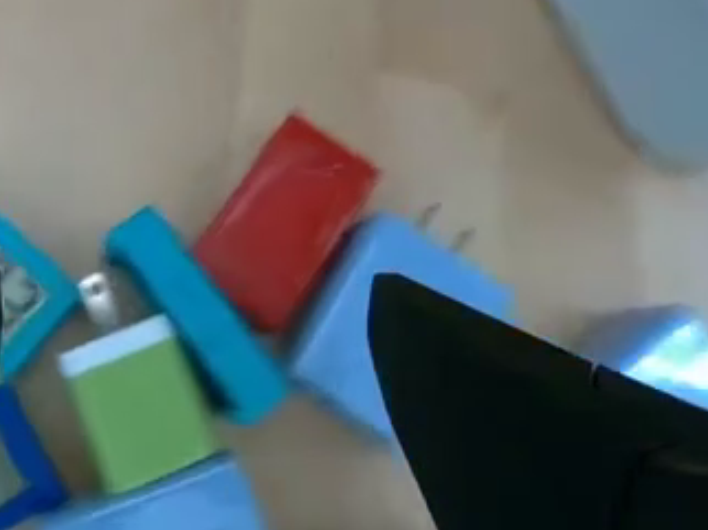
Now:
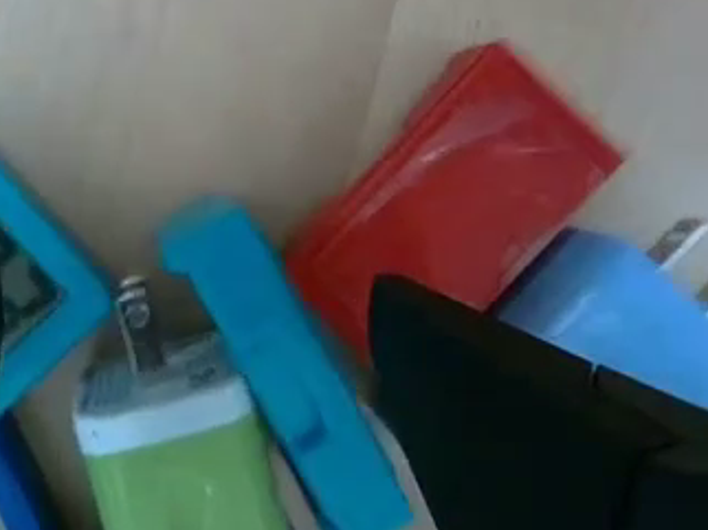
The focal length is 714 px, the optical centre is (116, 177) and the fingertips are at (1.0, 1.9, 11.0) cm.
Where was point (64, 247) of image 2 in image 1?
[44, 264]
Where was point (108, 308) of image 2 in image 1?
[76, 299]
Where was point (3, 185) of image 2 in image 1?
[1, 227]
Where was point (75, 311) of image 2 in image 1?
[54, 305]
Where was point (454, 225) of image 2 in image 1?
[286, 218]
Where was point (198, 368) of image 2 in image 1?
[138, 316]
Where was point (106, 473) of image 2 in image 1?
[82, 386]
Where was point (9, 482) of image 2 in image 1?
[16, 428]
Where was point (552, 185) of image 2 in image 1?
[343, 191]
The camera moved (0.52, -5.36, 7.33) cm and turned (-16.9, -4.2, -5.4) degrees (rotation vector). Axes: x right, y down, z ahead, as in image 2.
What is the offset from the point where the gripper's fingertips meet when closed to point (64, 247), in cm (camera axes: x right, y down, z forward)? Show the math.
Match in image 1: (44, 264)
Lens distortion: small
Corrected for the turn = (44, 264) rotated by (16.9, 4.2, 5.4) degrees = (99, 47)
Parallax in y = 47 - 247 = -200 px
Pixels from centre = 47 - 177 = -130 px
Depth = (focal length × move down - pixels from centre × move ahead) / parallax = (714 × (-5.36) - (-130) × 7.33) / (-200) = (-3827.04 - (-952.9)) / (-200) = -2874.14 / (-200) = 14.4 cm
Right of the camera = (x - centre x) × depth / focal length = (64 - 116) × 14.4 / 714 = -1.0 cm
Down from the camera = (y - centre y) × depth / focal length = (247 - 177) × 14.4 / 714 = 1.4 cm
From the fingertips = (right, down, depth) - fingertips = (-1.0, 1.4, 14.4) - (1.0, 1.9, 11.0) = (-2.0, -0.5, 3.4) cm
Between the fingers? no
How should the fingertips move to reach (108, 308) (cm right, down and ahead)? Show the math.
Match in image 1: (76, 299)
Lens distortion: small
Corrected for the turn = (76, 299) rotated by (16.9, 4.2, 5.4) degrees = (127, 85)
Parallax in y = 85 - 308 = -223 px
Pixels from centre = 85 - 177 = -92 px
Depth = (focal length × move down - pixels from centre × move ahead) / parallax = (714 × (-5.36) - (-92) × 7.33) / (-223) = (-3827.04 - (-674.36)) / (-223) = -3152.68 / (-223) = 14.1 cm
Right of the camera = (x - centre x) × depth / focal length = (108 - 116) × 14.1 / 714 = -0.2 cm
Down from the camera = (y - centre y) × depth / focal length = (308 - 177) × 14.1 / 714 = 2.6 cm
From the fingertips = (right, down, depth) - fingertips = (-0.2, 2.6, 14.1) - (1.0, 1.9, 11.0) = (-1.2, 0.7, 3.1) cm
Between the fingers? no
